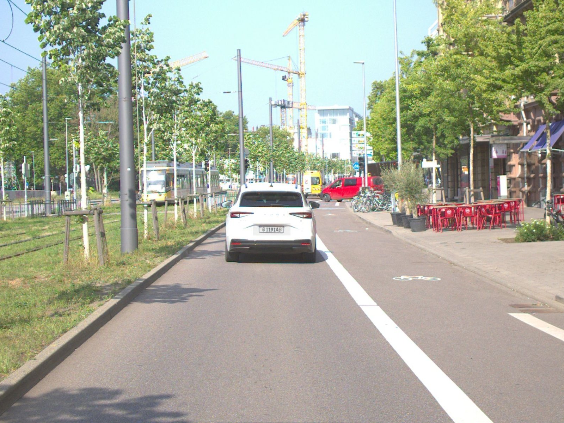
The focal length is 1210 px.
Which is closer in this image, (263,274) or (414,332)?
(414,332)

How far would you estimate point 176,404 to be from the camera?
8447 mm

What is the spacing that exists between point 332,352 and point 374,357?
524mm

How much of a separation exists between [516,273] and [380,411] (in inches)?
494

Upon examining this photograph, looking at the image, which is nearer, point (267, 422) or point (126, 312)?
point (267, 422)

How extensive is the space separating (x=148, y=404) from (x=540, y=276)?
12061 millimetres

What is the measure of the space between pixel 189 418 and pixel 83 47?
14.1 metres

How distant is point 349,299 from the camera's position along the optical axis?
16.4m

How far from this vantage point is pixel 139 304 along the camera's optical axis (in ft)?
49.8

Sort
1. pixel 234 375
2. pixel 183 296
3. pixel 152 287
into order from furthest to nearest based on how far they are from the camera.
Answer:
pixel 152 287
pixel 183 296
pixel 234 375

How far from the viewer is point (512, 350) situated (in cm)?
1142

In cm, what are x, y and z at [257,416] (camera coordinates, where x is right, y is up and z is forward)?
(-16, -135, 803)

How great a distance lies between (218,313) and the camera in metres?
14.5

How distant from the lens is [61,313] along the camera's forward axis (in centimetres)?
1386

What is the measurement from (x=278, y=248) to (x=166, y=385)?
14.0 metres

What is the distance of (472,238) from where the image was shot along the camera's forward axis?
101ft

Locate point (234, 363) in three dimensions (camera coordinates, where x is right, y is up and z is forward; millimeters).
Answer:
(-411, -1314, 10499)

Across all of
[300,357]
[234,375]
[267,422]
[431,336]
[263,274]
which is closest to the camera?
[267,422]

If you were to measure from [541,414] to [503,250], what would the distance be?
59.4ft

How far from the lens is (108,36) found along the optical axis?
21.1 m

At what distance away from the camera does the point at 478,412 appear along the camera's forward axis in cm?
826

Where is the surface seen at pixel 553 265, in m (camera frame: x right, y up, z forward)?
(4.76, -0.95, 21.19)
